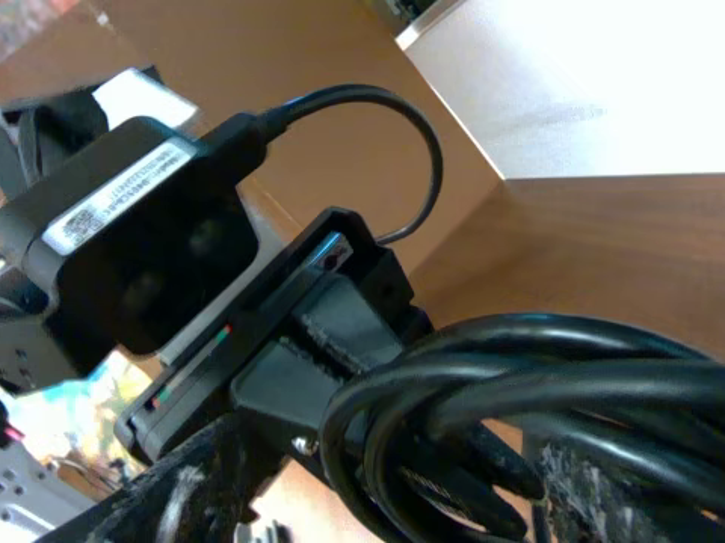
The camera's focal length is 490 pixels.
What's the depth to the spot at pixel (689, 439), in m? 0.065 m
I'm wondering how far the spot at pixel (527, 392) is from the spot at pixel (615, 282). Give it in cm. 59.3 cm
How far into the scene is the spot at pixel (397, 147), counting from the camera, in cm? 103.8 cm
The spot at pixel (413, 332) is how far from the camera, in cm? 19.0 cm
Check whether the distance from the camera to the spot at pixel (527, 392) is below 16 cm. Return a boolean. true
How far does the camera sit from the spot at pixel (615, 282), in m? 0.588 m
